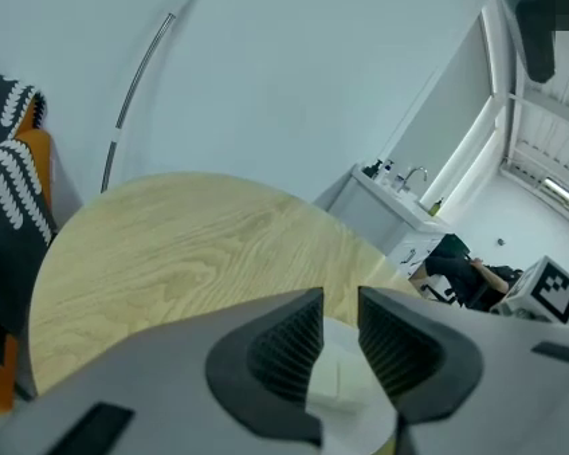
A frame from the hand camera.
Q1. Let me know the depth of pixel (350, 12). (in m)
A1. Roughly 0.503 m.

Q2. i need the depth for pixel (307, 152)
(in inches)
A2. That's 35.8 in.

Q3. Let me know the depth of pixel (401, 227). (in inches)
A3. Looks like 34.2 in.

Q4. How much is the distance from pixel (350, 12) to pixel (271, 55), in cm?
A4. approx 38.9 cm

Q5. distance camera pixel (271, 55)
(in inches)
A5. Somewhere near 22.7 in.

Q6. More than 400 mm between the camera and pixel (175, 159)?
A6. yes

